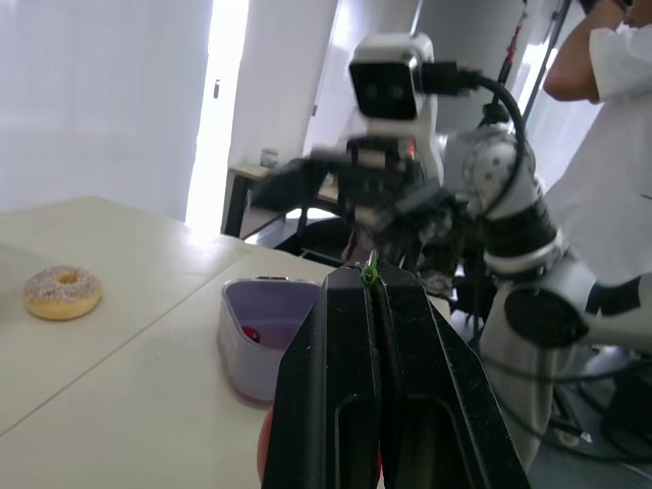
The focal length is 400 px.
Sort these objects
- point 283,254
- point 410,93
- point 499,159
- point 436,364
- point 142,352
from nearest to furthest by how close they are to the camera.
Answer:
1. point 436,364
2. point 410,93
3. point 499,159
4. point 142,352
5. point 283,254

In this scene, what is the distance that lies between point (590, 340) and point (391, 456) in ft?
1.15

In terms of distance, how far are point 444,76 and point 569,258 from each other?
0.22 m

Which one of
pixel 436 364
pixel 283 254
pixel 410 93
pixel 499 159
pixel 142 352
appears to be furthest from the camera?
pixel 283 254

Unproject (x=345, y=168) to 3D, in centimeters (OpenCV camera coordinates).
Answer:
(1.2, -4.6, 24.8)

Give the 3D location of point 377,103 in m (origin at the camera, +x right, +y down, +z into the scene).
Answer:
(0.030, -0.083, 0.236)

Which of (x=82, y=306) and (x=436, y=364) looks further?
(x=82, y=306)

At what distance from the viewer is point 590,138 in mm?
915

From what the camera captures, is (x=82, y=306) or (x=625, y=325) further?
(x=82, y=306)

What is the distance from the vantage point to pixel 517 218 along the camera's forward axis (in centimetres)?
32.3

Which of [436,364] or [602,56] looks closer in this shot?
[436,364]

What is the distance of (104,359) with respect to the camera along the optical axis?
40.2cm

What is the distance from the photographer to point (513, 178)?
1.009 ft

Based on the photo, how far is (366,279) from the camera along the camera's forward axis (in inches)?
3.15

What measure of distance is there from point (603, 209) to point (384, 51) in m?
0.88

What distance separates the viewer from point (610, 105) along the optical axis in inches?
34.70

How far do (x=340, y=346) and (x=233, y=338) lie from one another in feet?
1.12

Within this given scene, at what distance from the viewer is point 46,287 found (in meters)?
0.44

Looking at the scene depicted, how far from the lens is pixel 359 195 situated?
245 mm

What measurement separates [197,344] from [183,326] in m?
0.04

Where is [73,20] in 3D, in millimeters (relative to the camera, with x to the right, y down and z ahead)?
(-511, -450, 802)

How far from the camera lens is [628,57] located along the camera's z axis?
0.77 m

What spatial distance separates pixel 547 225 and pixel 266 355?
265 mm
